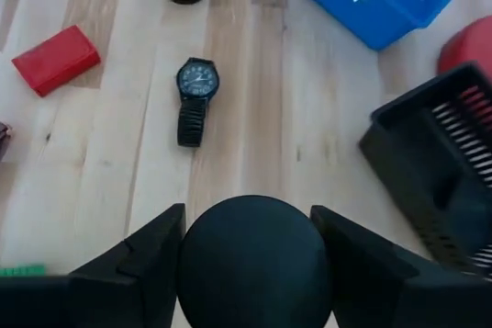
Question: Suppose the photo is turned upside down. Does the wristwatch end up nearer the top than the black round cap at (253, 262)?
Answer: no

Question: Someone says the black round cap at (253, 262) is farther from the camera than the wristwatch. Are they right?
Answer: no

